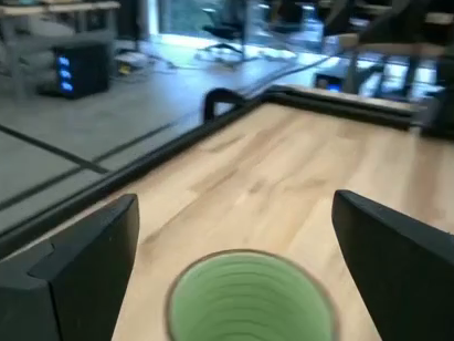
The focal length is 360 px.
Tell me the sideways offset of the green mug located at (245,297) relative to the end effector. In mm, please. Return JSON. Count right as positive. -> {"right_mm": 16}
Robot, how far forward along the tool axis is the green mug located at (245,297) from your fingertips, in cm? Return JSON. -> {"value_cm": 6.9}
